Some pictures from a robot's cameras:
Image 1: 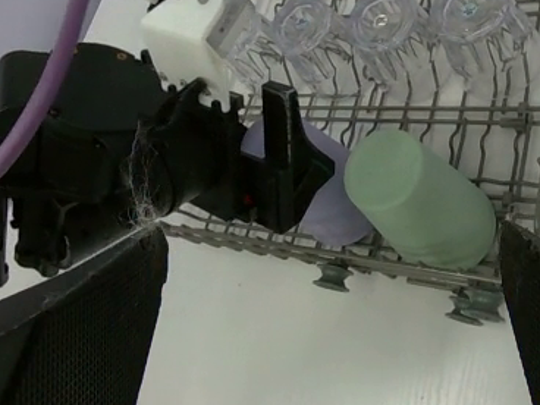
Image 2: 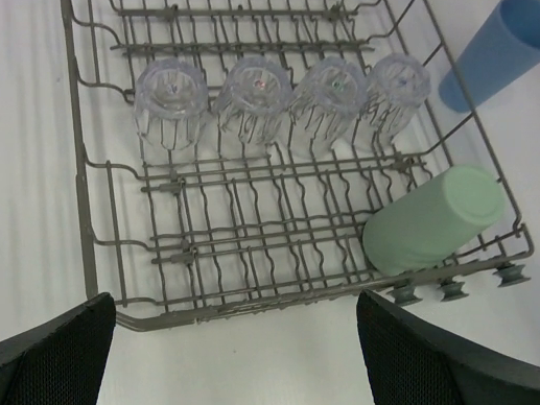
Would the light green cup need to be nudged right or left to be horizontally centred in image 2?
left
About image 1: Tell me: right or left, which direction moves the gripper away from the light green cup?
left
